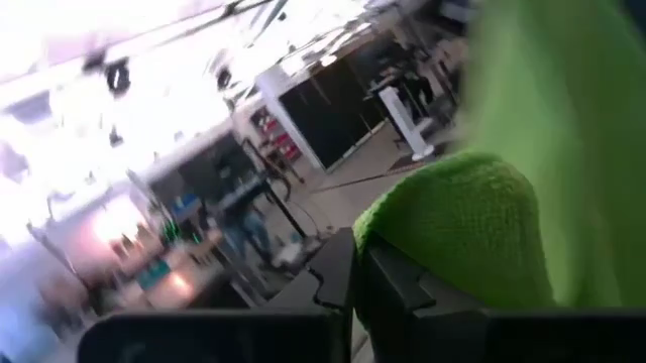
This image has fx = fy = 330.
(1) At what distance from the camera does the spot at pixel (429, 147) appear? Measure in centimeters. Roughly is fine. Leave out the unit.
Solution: 376
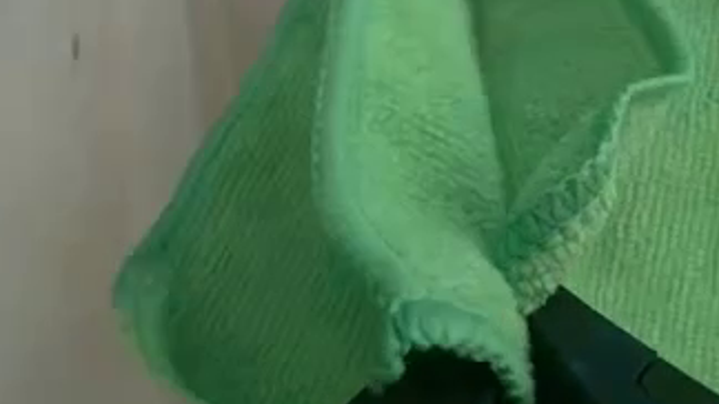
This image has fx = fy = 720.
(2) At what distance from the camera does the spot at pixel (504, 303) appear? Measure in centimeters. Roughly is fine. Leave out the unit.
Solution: 9
